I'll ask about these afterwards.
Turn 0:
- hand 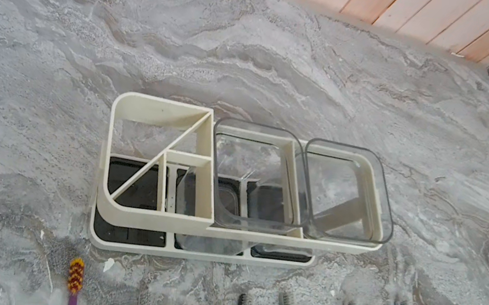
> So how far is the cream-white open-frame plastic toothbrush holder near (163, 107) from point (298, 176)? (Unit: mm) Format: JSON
{"estimate_mm": 109}
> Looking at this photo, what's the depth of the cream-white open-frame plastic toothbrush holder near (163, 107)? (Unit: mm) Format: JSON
{"estimate_mm": 239}
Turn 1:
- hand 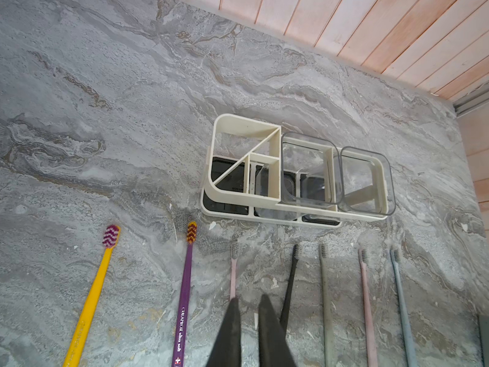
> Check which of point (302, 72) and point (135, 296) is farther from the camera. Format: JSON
{"estimate": "point (302, 72)"}
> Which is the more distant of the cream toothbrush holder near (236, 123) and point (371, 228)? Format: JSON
{"estimate": "point (371, 228)"}
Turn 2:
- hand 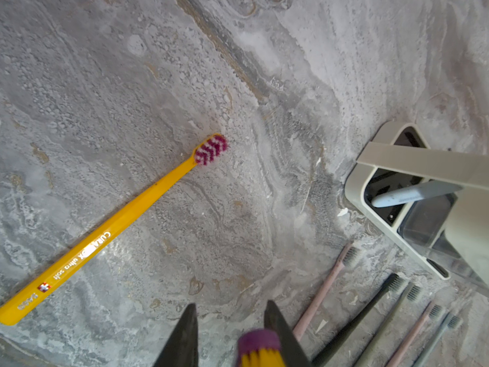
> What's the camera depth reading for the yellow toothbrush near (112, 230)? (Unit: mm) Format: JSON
{"estimate_mm": 140}
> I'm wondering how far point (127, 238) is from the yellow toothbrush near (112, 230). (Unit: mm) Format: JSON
{"estimate_mm": 15}
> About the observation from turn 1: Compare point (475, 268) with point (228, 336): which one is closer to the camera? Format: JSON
{"estimate": "point (228, 336)"}
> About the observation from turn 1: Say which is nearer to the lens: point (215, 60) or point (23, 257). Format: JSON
{"estimate": "point (23, 257)"}
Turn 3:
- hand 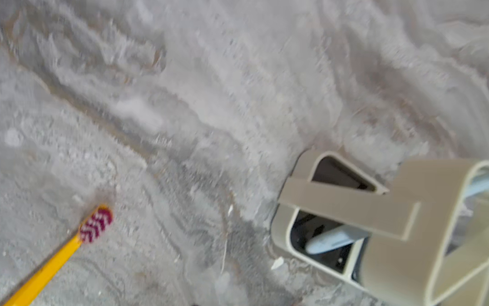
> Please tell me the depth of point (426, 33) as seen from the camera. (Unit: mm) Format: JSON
{"estimate_mm": 333}
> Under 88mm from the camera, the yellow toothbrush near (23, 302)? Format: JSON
{"estimate": false}
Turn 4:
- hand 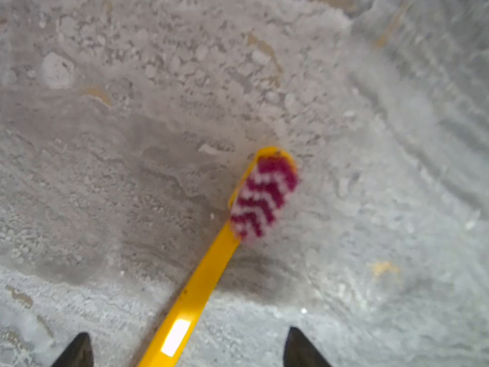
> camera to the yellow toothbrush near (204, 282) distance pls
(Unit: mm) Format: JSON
{"estimate_mm": 102}
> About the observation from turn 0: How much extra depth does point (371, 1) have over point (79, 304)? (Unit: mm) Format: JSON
{"estimate_mm": 341}
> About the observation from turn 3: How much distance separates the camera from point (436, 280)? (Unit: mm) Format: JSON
{"estimate_mm": 176}
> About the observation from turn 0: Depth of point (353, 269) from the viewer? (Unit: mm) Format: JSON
{"estimate_mm": 403}
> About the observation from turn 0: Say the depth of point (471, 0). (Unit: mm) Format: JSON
{"estimate_mm": 616}
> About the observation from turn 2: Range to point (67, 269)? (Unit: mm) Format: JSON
{"estimate_mm": 133}
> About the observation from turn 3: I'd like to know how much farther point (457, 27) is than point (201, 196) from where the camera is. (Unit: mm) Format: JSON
{"estimate_mm": 130}
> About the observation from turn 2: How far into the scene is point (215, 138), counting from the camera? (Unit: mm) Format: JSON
{"estimate_mm": 147}
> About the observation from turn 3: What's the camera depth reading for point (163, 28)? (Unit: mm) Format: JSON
{"estimate_mm": 202}
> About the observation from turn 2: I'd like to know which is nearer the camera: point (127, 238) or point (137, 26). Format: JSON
{"estimate": "point (137, 26)"}
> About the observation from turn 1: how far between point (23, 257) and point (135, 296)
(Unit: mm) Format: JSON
{"estimate_mm": 121}
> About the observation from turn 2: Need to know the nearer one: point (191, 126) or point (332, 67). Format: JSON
{"estimate": "point (191, 126)"}
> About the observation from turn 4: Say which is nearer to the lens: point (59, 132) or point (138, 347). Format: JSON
{"estimate": "point (59, 132)"}
